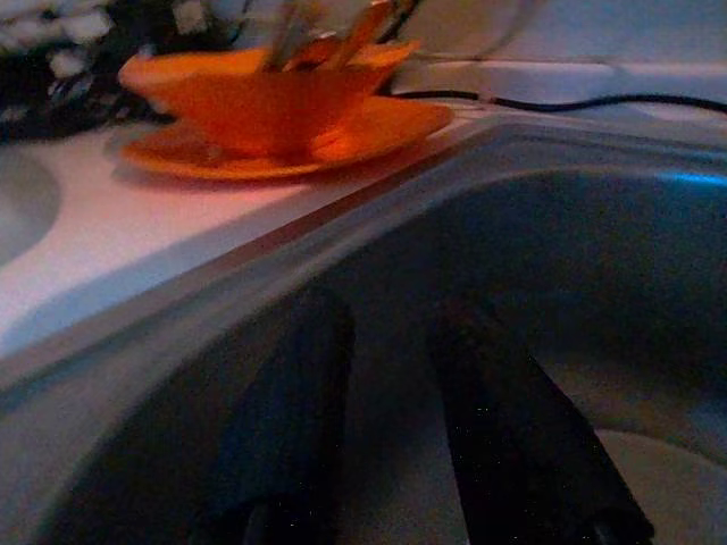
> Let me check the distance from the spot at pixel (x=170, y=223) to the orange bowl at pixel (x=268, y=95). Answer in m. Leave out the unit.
0.087
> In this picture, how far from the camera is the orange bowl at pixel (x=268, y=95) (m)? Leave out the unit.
0.247
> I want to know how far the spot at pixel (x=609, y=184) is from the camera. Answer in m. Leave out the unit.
0.279
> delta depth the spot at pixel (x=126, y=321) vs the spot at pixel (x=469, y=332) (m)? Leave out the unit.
0.086
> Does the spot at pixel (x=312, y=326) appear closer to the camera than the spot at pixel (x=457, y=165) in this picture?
Yes
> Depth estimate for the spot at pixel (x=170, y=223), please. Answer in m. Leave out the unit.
0.243
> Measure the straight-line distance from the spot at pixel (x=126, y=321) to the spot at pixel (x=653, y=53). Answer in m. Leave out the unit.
0.387
